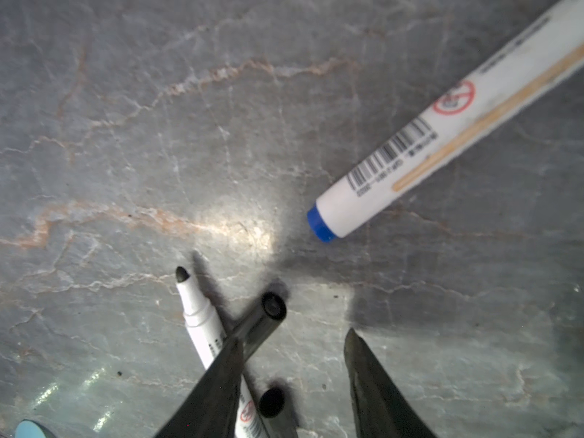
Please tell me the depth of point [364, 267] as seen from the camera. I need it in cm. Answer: 9.2
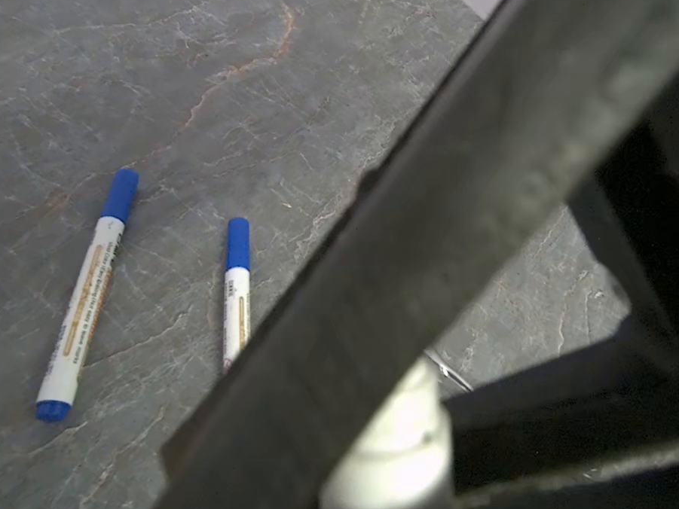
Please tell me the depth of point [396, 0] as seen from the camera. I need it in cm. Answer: 52.5
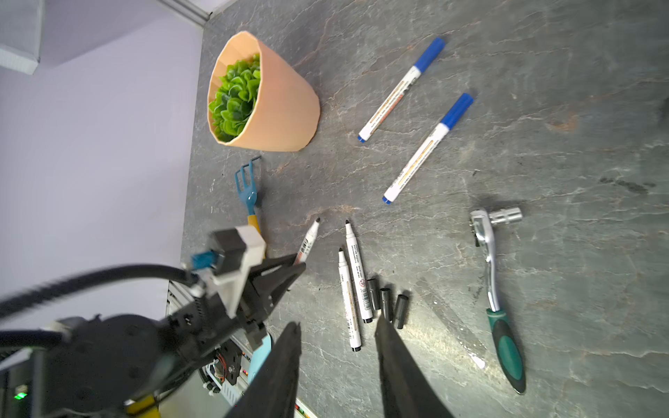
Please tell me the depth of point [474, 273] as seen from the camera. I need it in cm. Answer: 23.9
